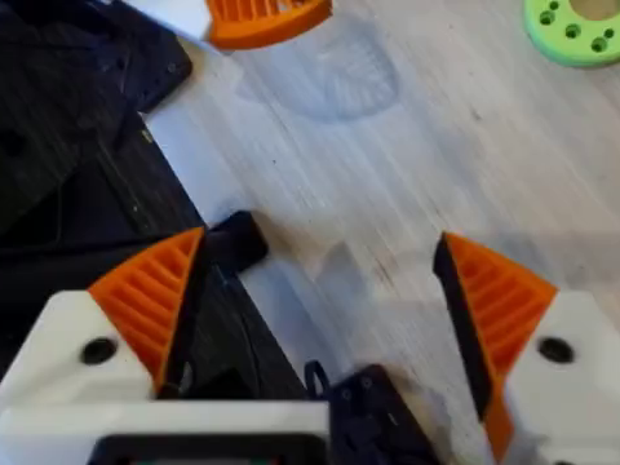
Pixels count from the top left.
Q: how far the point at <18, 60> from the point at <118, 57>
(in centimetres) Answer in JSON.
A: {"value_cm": 143.4}
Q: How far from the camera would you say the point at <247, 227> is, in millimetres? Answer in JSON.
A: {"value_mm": 401}
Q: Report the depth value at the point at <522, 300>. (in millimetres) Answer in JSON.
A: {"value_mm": 137}
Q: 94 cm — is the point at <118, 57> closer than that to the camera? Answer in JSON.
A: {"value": true}
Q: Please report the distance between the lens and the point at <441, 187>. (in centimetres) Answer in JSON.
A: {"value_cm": 36.5}
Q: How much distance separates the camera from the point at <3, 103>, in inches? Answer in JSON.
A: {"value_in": 62.7}
